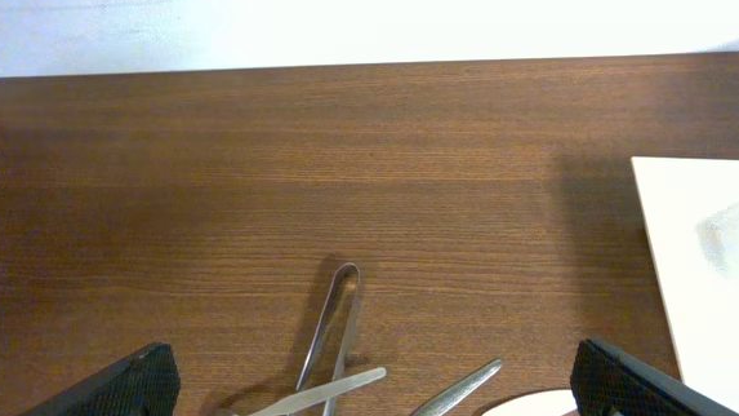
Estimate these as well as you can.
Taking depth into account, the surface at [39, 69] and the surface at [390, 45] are 0.393 m apart.
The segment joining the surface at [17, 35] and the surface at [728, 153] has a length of 0.699 m.
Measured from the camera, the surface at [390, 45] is 0.432 m away.
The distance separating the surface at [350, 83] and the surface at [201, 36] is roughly 0.157 m.
